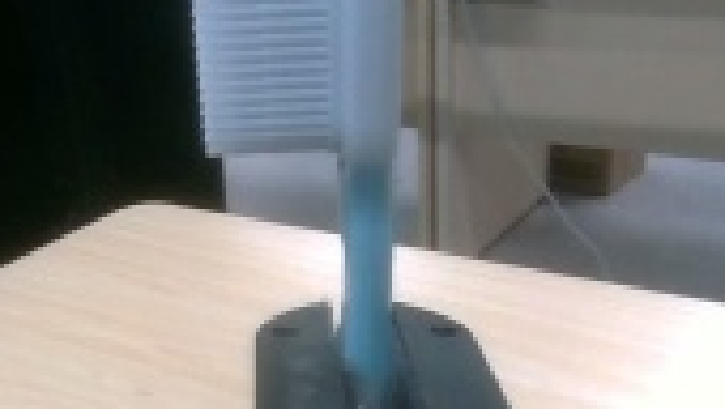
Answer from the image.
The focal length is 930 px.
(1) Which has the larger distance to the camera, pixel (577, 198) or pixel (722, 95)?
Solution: pixel (577, 198)
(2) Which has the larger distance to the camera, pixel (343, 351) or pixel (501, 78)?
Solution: pixel (501, 78)
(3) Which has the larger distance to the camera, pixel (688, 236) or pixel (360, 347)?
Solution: pixel (688, 236)
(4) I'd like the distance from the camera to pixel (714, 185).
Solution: around 230 cm
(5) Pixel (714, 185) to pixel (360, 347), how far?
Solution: around 236 cm
